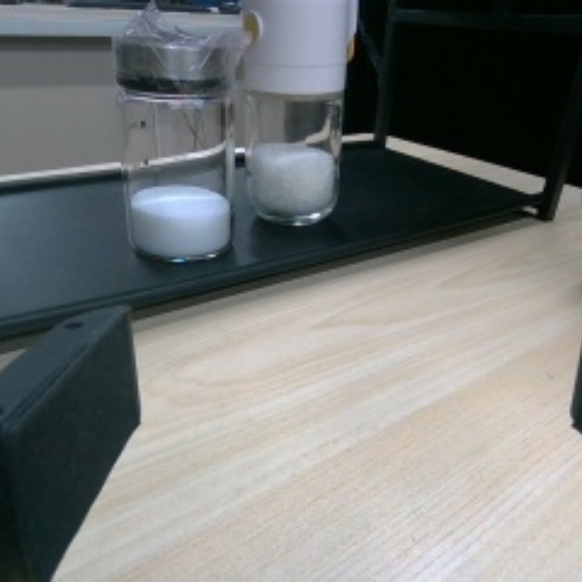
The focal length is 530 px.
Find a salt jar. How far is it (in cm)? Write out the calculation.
Pixel: (175, 66)
Edges: (124, 131), (231, 136)
Size in the image = sqrt((231 - 124)^2 + (136 - 131)^2) = 107 px
Real size ≈ 5.1 cm
Distance from the camera = focal length * real size / size in the image = 530 * 5.1 / 107 = 25.3 cm
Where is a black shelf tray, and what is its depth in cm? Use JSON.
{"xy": [42, 263], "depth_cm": 27.1}
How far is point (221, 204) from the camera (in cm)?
28.0
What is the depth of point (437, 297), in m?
0.284
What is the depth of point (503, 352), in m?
0.238
